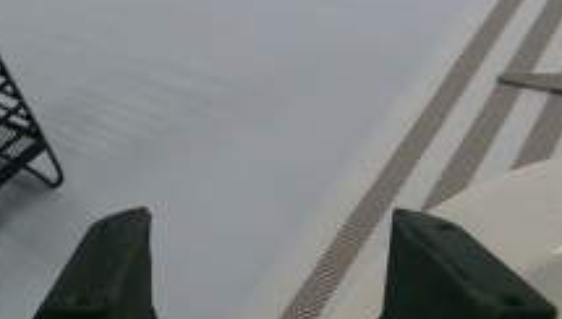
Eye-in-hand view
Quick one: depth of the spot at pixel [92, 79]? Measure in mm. Depth: 341 mm.
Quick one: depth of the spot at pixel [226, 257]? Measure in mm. Depth: 225 mm.
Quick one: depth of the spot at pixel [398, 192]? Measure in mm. Depth: 238 mm.
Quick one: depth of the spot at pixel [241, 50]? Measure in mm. Depth: 336 mm.
